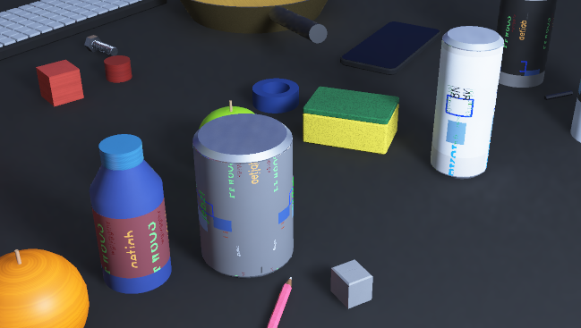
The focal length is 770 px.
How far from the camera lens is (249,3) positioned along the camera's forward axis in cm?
116.4

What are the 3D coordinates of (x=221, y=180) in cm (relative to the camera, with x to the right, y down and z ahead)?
(-4.9, 1.2, 55.3)

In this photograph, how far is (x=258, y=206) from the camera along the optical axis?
56.3 cm

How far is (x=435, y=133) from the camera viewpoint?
72.0 centimetres

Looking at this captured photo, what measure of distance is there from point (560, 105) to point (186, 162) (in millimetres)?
419

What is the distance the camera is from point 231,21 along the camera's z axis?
104.9 cm

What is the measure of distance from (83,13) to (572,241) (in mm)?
744

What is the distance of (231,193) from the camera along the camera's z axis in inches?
21.89

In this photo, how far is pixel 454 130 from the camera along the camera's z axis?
27.52 inches

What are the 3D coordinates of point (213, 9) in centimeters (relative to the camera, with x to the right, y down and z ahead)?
(-10.3, -20.8, 103.8)

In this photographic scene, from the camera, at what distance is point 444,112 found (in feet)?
2.292

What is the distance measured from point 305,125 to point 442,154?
0.143 m

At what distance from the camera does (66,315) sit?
0.497 meters

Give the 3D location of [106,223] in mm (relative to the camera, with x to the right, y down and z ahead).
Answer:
(-133, 43, 555)

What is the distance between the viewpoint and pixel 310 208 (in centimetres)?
68.4
